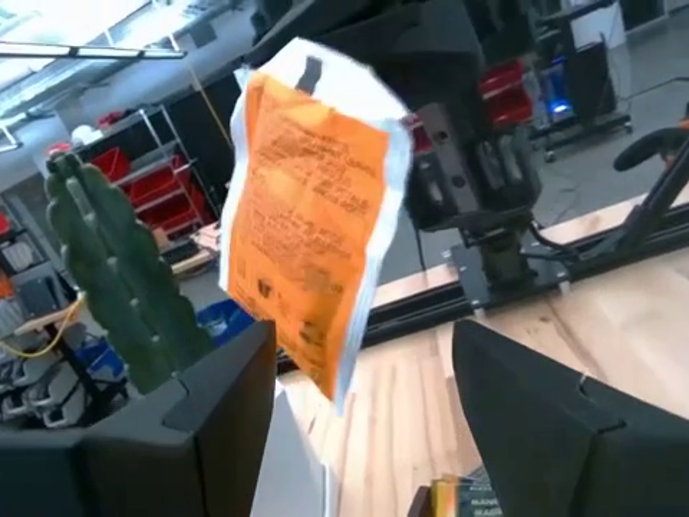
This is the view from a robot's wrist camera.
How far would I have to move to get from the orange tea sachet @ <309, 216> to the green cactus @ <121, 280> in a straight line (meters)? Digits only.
0.245

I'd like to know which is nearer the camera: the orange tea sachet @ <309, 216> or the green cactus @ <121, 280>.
orange tea sachet

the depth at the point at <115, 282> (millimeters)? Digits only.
309

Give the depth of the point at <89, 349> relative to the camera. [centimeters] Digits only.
318.7

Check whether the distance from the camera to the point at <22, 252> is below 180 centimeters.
no

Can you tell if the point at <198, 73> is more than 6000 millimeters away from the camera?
no

